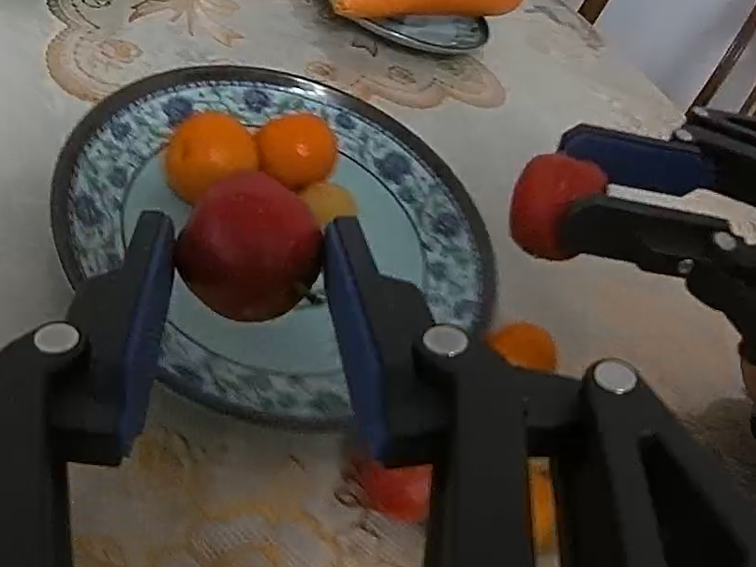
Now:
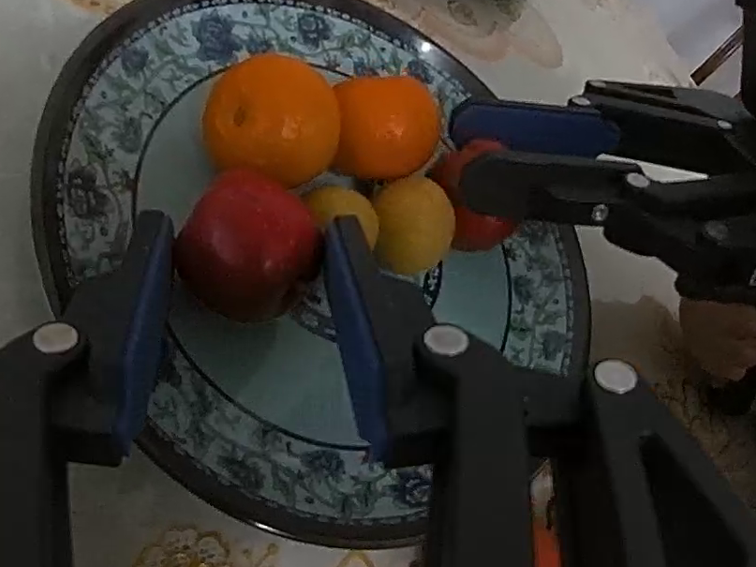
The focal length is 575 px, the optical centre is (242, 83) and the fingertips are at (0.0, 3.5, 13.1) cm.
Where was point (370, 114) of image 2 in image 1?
[280, 143]
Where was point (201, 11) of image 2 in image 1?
[168, 95]
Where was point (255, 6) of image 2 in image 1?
[208, 88]
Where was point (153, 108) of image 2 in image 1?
[134, 160]
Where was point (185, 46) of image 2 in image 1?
[157, 119]
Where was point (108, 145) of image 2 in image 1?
[103, 183]
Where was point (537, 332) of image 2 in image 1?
[450, 301]
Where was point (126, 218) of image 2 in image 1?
[117, 228]
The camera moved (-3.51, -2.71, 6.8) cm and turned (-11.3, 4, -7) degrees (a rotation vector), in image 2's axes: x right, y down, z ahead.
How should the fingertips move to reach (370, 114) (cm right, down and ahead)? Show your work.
Match in image 1: (280, 143)
Lens distortion: small
With the camera's turn undone = (280, 143) rotated by (11.3, -4, 7) degrees = (239, 31)
Disparity in x = 239 - 370 = -131 px
Pixels from centre = 239 - 242 = -3 px
Depth = (focal length * move right - pixels from centre * move ahead) / disparity = (575 * (-3.51) - (-3) * 6.8) / (-131) = (-2018.25 - (-20.4)) / (-131) = -1997.85 / (-131) = 15.3 cm
Right of the camera = (x - centre x) * depth / focal length = (370 - 242) * 15.3 / 575 = 3.4 cm
Down from the camera = (y - centre y) * depth / focal length = (114 - 83) * 15.3 / 575 = 0.8 cm
Offset = (right, down, depth) - fingertips = (3.4, 0.8, 15.3) - (0.0, 3.5, 13.1) = (3.4, -2.7, 2.2) cm
Would the fingertips close on that exact spot? no
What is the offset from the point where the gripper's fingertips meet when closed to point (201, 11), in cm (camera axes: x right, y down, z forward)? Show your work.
Match in image 1: (168, 95)
Lens distortion: small
With the camera's turn undone = (168, 95) rotated by (11.3, -4, 7) degrees = (131, -32)
Disparity in x = 131 - 201 = -70 px
Pixels from centre = 131 - 242 = -111 px
Depth = (focal length * move right - pixels from centre * move ahead) / disparity = (575 * (-3.51) - (-111) * 6.8) / (-70) = (-2018.25 - (-754.8)) / (-70) = -1263.45 / (-70) = 18.0 cm
Right of the camera = (x - centre x) * depth / focal length = (201 - 242) * 18.0 / 575 = -1.3 cm
Down from the camera = (y - centre y) * depth / focal length = (11 - 83) * 18.0 / 575 = -2.3 cm
Offset = (right, down, depth) - fingertips = (-1.3, -2.3, 18.0) - (0.0, 3.5, 13.1) = (-1.3, -5.8, 4.9) cm
Would the fingertips close on that exact spot? no
